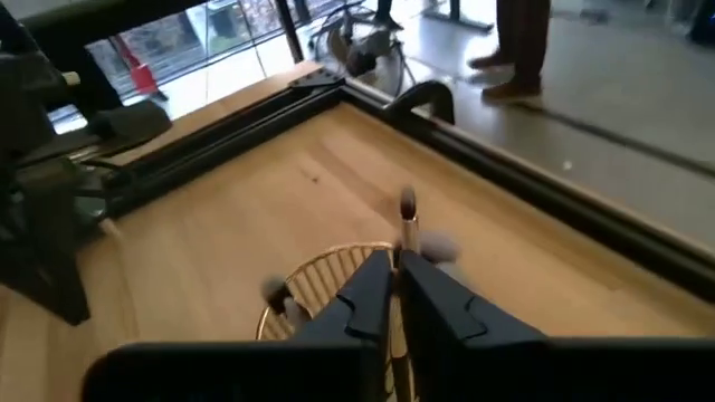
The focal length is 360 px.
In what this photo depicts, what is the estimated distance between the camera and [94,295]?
0.313 metres

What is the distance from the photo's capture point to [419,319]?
8.2cm

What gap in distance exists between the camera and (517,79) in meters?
2.005

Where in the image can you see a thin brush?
(407, 223)

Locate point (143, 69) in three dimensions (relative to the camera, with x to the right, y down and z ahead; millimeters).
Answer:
(-1652, -990, 2691)

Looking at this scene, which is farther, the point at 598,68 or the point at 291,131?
the point at 598,68

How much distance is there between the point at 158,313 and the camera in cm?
28.7

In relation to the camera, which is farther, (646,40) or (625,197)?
(646,40)

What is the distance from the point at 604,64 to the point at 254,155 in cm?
232.4

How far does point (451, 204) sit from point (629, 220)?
128 millimetres

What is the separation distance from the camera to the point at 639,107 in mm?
1718

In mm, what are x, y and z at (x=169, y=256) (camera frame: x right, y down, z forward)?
(-180, 50, 333)

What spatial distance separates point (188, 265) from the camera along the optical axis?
0.320 meters

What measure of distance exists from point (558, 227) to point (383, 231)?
0.136m

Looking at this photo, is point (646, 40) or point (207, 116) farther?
point (646, 40)

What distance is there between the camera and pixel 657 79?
6.084 ft

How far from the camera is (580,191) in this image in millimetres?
282

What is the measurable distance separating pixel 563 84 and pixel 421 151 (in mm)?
1993
